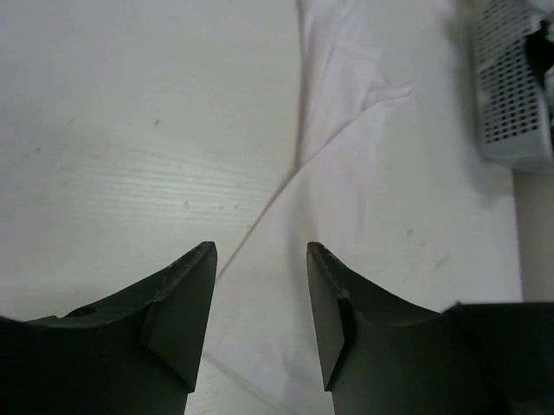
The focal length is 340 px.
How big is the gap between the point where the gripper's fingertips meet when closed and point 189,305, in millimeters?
51

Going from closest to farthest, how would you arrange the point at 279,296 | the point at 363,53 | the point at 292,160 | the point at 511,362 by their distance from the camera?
the point at 511,362 < the point at 279,296 < the point at 292,160 < the point at 363,53

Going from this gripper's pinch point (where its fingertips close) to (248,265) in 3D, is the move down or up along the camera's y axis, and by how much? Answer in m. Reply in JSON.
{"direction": "down", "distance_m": 0.028}

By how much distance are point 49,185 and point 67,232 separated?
31mm

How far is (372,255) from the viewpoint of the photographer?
383mm

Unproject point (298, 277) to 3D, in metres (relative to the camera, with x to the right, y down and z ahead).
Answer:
(0.026, 0.061, 0.315)

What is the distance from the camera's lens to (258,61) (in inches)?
12.24

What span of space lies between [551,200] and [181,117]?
734 mm

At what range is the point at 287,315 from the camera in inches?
11.97

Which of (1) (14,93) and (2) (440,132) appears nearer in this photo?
(1) (14,93)

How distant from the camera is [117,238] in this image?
0.740ft

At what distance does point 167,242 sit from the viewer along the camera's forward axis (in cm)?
24.5

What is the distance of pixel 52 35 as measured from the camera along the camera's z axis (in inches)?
8.41

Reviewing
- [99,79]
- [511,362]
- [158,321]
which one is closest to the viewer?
[511,362]

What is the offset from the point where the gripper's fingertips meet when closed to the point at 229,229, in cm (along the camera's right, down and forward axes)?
(-2.9, -0.2, 12.8)

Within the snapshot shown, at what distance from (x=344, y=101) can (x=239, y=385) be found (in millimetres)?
306

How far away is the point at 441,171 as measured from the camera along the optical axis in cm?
49.6

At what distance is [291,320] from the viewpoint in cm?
30.6

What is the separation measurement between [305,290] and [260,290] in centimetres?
5.1

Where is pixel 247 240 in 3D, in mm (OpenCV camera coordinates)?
(-20, 24, 286)

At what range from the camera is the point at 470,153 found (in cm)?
56.3

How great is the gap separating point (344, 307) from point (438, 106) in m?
0.53

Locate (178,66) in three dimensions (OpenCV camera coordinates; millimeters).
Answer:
(-72, -115, 264)

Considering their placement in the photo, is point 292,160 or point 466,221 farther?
point 466,221

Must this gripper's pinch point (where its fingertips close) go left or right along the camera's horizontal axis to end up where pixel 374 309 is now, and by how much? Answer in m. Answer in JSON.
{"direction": "right", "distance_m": 0.027}

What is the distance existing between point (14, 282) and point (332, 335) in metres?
0.19

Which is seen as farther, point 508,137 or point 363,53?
point 508,137
